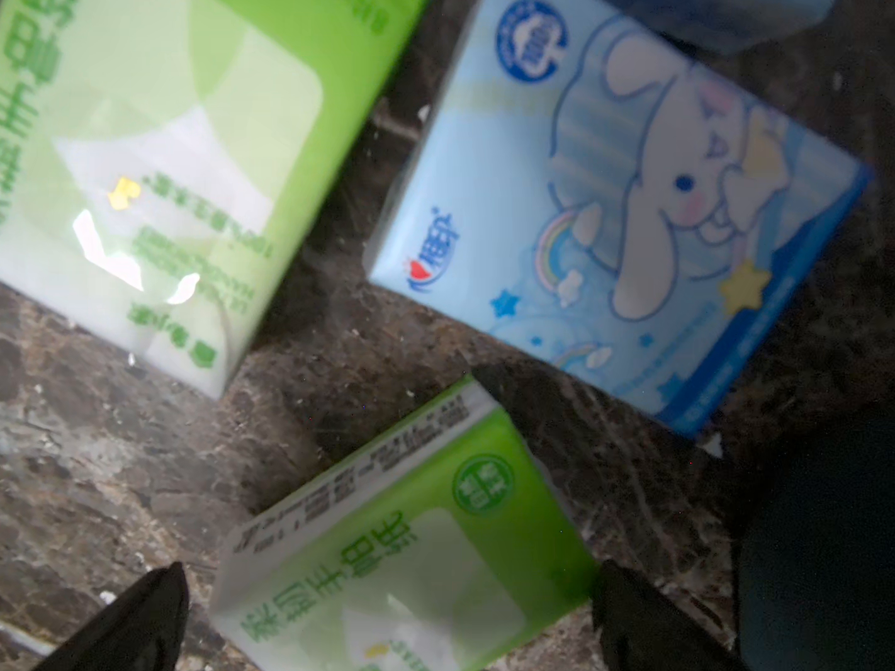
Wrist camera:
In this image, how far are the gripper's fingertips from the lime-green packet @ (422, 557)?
1.6 centimeters
